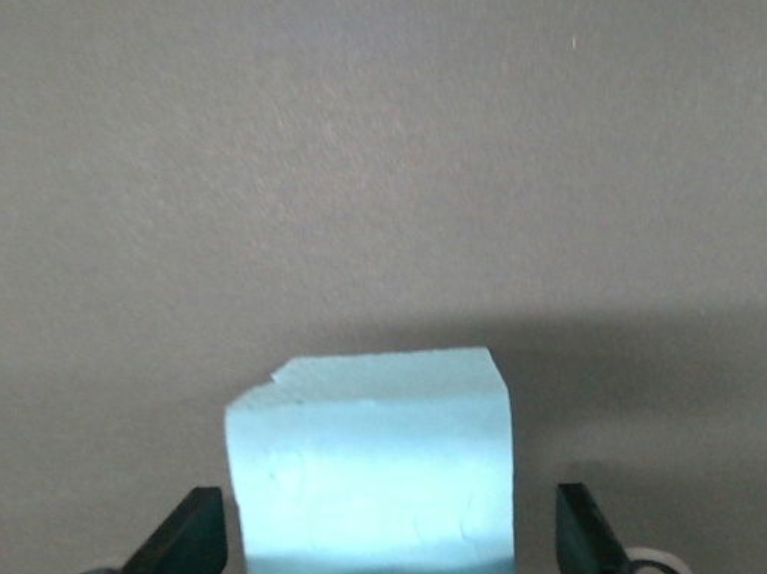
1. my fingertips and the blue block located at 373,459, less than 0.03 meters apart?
No
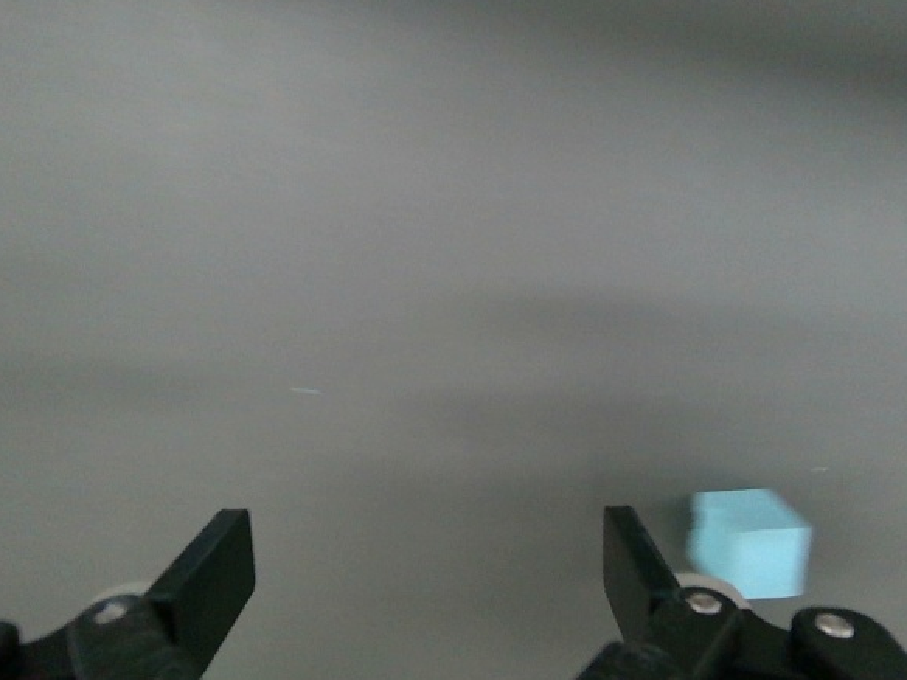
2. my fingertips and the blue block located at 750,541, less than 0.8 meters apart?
Yes
